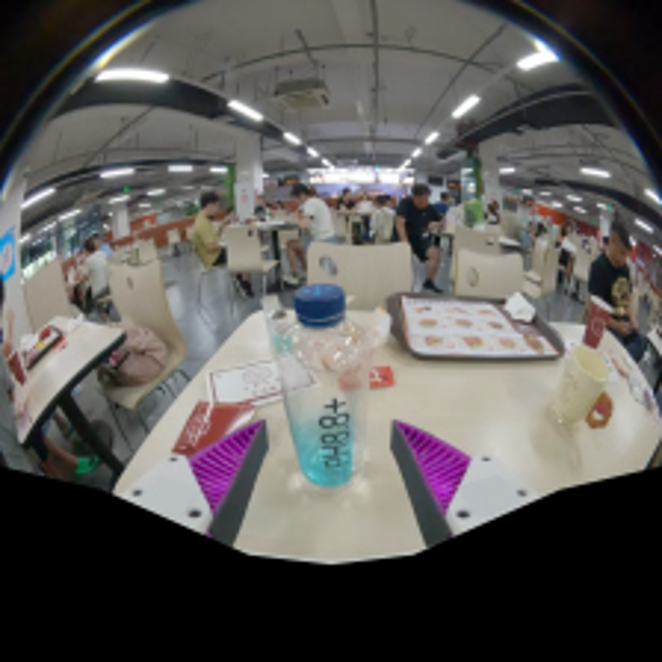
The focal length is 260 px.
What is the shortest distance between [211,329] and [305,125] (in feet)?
18.276

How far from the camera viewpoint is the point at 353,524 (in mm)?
196

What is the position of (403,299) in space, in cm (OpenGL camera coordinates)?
(18.5, 7.7, -65.6)

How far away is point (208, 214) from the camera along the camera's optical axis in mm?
2258

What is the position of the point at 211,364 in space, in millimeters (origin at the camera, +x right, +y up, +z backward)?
(-224, -65, -438)

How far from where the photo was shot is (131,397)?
0.699 m

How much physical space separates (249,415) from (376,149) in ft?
26.432

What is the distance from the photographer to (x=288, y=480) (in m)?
0.245

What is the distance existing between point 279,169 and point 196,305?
19.136 feet

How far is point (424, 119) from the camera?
4.173 meters

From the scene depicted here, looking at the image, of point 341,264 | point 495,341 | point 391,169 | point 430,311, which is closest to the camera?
point 495,341

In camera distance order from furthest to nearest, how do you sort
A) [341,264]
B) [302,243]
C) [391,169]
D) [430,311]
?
[391,169], [302,243], [341,264], [430,311]

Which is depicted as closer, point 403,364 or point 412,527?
point 412,527

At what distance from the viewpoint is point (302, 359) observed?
0.526 feet

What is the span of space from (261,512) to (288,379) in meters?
0.161

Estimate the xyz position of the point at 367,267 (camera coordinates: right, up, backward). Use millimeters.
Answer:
(113, 199, -805)

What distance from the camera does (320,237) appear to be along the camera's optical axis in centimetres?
260.0

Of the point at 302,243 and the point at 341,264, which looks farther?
the point at 302,243

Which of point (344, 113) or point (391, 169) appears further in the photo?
point (391, 169)

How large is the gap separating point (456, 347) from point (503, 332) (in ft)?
0.497

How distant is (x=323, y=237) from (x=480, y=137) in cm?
525.1

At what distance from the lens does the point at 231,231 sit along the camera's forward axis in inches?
78.75

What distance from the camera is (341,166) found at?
6637 mm
